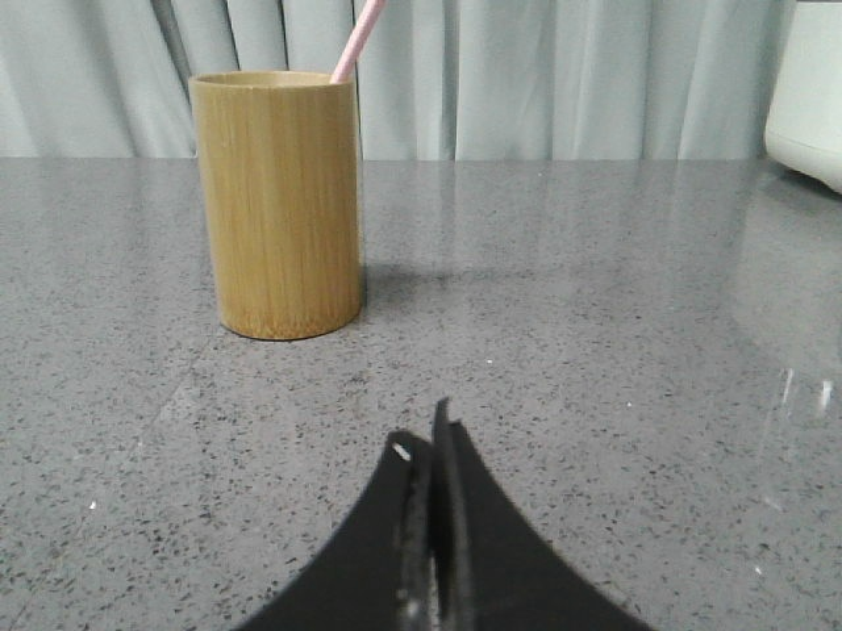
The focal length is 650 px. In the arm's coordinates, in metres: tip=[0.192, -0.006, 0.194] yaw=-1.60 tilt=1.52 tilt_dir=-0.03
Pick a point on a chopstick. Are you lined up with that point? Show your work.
Chopstick: at (357, 40)
Spot straight below the gripper: below the picture
Gap right in the picture ≈ -0.031 m
Gap up in the picture ≈ 0.254 m
Picture right, in the arm's axes = (cos(yaw), sin(yaw)) = (cos(-1.60), sin(-1.60)) = (-0.029, -1.000)
Picture up, in the arm's axes = (-sin(yaw), cos(yaw)) = (1.000, -0.029)
Move = gap right × picture right + gap up × picture up = -0.031 × (-0.029, -1.000) + 0.254 × (1.000, -0.029) = (0.255, 0.024) m
Goal = tip + move = (0.192, -0.006) + (0.255, 0.024) = (0.447, 0.018) m
Distance to move = √(0.255² + 0.024²) = 0.256 m
Lined up (within 0.02 m)? 0.256 ≥ 0.02, so no
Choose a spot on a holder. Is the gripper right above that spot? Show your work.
Holder: at (279, 205)
Spot straight below the gripper: below the picture
Gap right in the picture ≈ -0.071 m
Gap up in the picture ≈ 0.213 m
Picture right, in the arm's axes = (cos(yaw), sin(yaw)) = (cos(-1.60), sin(-1.60)) = (-0.029, -1.000)
Picture up, in the arm's axes = (-sin(yaw), cos(yaw)) = (1.000, -0.029)
Move = gap right × picture right + gap up × picture up = -0.071 × (-0.029, -1.000) + 0.213 × (1.000, -0.029) = (0.215, 0.065) m
Goal = tip + move = (0.192, -0.006) + (0.215, 0.065) = (0.407, 0.059) m
Distance to move = √(0.215² + 0.065²) = 0.225 m
Lined up (within 0.02 m)? 0.225 ≥ 0.02, so no
